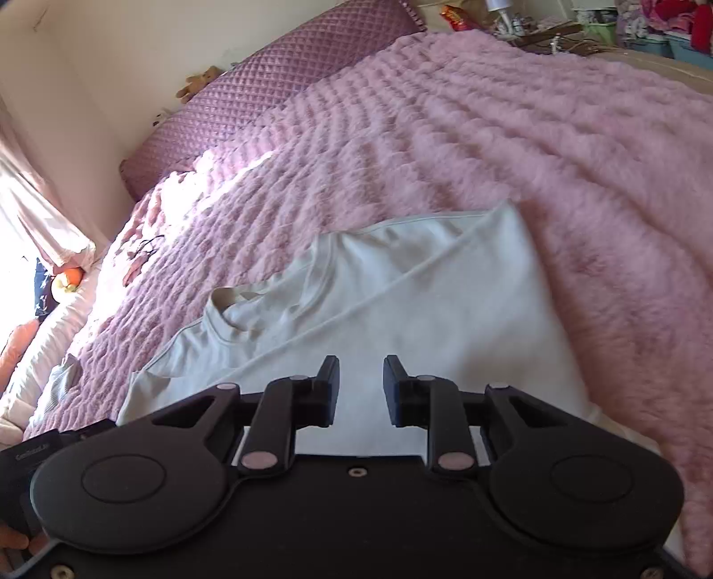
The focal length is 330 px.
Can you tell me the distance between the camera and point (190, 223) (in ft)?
3.359

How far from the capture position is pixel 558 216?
0.720ft

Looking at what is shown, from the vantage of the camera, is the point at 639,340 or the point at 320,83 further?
the point at 320,83

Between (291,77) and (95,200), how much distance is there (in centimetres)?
127.6

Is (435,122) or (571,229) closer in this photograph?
(571,229)

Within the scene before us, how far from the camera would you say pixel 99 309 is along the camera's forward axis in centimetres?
97.9

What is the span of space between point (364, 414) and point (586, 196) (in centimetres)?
23.1

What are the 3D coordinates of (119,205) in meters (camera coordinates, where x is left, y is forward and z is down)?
(1.446, 1.572, -0.499)

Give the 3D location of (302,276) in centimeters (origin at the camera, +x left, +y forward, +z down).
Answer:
(6.0, 35.1, -1.2)

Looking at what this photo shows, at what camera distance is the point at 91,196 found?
1.345 meters

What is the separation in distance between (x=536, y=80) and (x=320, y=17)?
4.834 feet

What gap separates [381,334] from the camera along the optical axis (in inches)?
9.43

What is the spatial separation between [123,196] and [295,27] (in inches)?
57.66

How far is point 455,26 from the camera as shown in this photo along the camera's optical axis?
46.28 inches

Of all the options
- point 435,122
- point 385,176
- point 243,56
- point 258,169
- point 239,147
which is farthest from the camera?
point 243,56

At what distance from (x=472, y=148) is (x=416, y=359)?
0.968 ft

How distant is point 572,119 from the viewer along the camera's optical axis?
294 mm

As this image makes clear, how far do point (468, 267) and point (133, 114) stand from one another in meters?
2.409

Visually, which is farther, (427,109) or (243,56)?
(243,56)

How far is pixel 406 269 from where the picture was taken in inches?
10.75

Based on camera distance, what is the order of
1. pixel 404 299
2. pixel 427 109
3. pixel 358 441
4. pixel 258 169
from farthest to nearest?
pixel 258 169
pixel 427 109
pixel 404 299
pixel 358 441

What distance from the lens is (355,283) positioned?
29.7 cm

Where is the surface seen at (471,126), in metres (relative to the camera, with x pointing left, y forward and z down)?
(-0.164, 0.423, -0.235)
